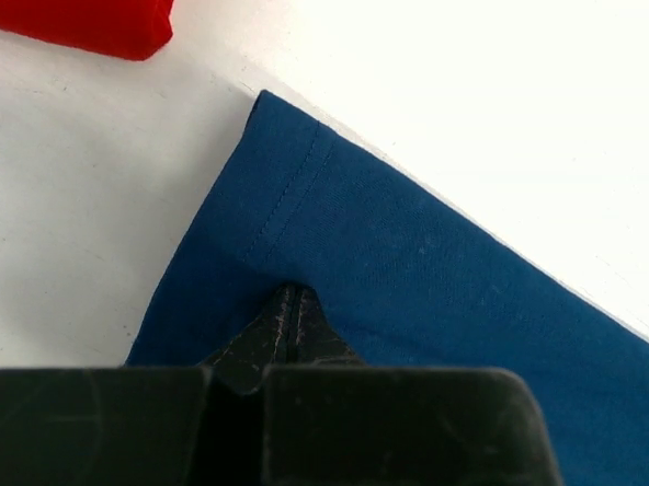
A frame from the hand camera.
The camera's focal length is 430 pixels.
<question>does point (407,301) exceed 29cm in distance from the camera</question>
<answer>no</answer>
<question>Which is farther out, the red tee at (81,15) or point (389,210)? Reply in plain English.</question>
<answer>It's point (389,210).</answer>
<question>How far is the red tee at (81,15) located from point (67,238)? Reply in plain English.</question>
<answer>Approximately 6.3cm.</answer>
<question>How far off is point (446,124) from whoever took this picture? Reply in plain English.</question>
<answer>I'd say 16.1cm.</answer>
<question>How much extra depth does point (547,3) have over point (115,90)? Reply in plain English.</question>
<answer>Around 3.7cm, I think.</answer>
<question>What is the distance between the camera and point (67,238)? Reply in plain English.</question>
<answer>Around 13.0cm.</answer>
